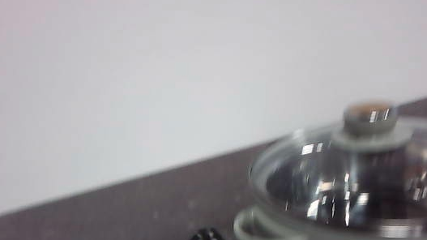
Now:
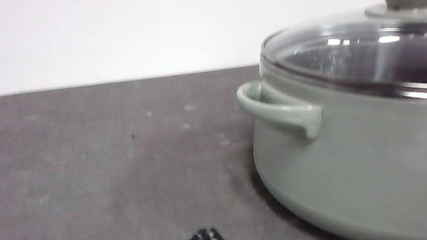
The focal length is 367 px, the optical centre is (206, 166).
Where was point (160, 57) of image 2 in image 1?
[159, 153]
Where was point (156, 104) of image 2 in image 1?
[161, 203]
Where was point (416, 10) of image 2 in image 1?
[374, 136]
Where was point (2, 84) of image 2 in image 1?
[17, 199]
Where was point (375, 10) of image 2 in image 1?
[339, 141]
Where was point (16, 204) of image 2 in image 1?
out of view
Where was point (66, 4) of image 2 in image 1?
[70, 122]
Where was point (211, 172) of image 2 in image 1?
out of view
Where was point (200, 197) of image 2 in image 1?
out of view
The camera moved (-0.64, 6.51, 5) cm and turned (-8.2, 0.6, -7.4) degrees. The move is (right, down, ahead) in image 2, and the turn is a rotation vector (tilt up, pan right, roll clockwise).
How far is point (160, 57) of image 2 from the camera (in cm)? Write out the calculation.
In image 1: (159, 153)
Lens distortion: small
With the camera's turn undone = (159, 153) rotated by (8.2, -0.6, 7.4) degrees = (160, 94)
Shift in y = 94 − 57 = 37 px
Pixels from centre = 94 − 166 = -72 px
Depth = (focal length × move down − pixels from centre × move ahead) / shift = (367 × 6.51 − (-72) × 5) / 37 = (2389.17 − (-360)) / 37 = 2749.17 / 37 = 74.3 cm
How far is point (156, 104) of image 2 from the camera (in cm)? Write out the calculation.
In image 1: (161, 203)
Lens distortion: small
With the camera's turn undone = (161, 203) rotated by (8.2, -0.6, 7.4) degrees = (156, 144)
Shift in y = 144 − 104 = 40 px
Pixels from centre = 144 − 166 = -22 px
Depth = (focal length × move down − pixels from centre × move ahead) / shift = (367 × 6.51 − (-22) × 5) / 40 = (2389.17 − (-110)) / 40 = 2499.17 / 40 = 62.5 cm
